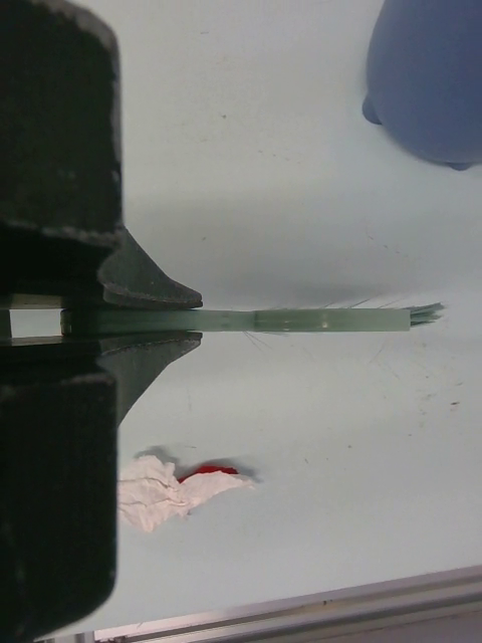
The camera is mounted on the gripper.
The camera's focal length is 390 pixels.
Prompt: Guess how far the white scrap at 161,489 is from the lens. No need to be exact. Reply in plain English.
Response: The white scrap at 161,489 sits about 39 centimeters away.

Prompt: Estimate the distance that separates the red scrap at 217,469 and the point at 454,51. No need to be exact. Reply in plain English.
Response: Straight line: 42 centimeters.

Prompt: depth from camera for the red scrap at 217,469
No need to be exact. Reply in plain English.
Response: Estimated at 40 centimeters.

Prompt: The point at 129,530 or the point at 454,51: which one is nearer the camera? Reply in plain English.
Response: The point at 454,51 is closer.

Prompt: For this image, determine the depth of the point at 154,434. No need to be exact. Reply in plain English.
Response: 40 centimeters.

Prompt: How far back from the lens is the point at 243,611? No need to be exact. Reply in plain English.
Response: It's about 40 centimeters away.

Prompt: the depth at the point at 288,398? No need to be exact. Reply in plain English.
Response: Approximately 42 centimeters.

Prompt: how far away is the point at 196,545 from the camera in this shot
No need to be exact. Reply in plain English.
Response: Looks like 40 centimeters.

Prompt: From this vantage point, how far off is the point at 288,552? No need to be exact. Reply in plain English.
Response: Around 40 centimeters.

